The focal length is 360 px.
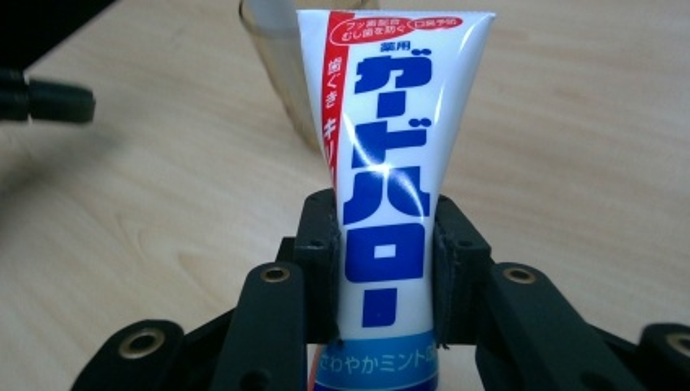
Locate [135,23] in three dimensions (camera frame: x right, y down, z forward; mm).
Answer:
(-248, -204, 417)

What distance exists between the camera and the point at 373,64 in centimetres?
8.9

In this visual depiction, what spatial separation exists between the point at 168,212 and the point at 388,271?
22.3 centimetres

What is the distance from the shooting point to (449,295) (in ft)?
0.245

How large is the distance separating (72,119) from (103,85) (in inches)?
4.07

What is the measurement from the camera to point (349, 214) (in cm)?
8.5

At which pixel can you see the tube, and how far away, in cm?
(383, 196), 8.5 cm

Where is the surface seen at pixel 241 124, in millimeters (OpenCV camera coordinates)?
(-85, -58, 291)

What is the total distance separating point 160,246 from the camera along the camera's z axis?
243 mm

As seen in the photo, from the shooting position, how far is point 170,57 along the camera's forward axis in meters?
0.364

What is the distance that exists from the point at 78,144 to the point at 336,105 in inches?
13.05

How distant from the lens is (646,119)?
225mm

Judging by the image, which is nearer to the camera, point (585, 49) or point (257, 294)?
point (257, 294)

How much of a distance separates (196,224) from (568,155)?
0.251 meters

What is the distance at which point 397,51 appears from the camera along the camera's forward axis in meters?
0.088

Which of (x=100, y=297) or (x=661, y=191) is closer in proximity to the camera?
(x=661, y=191)

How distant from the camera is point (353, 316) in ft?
0.265

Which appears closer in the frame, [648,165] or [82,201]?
[648,165]
